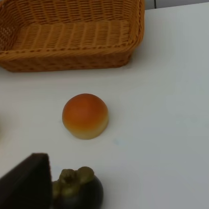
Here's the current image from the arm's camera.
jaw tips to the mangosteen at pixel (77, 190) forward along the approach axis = 6.9in.
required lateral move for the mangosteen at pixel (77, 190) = Left.
